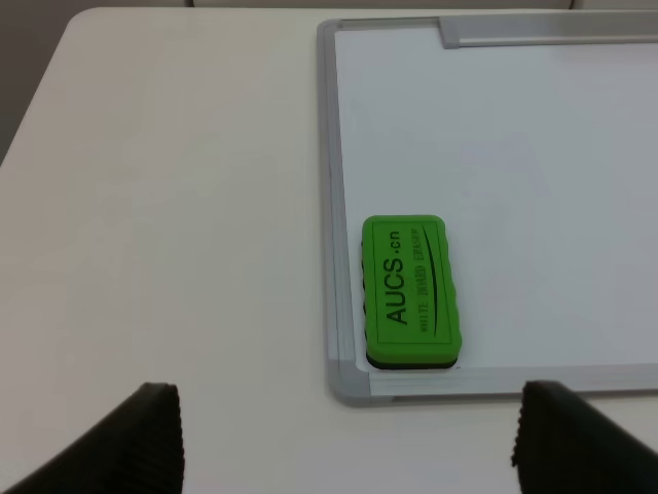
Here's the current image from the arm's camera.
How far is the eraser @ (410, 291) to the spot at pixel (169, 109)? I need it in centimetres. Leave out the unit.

25

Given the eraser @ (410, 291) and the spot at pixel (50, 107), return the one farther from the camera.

spot at pixel (50, 107)

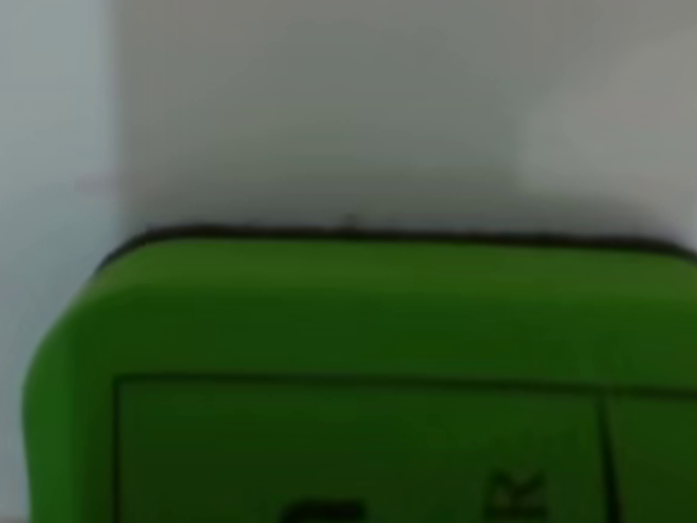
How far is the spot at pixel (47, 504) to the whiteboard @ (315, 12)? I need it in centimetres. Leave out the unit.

4

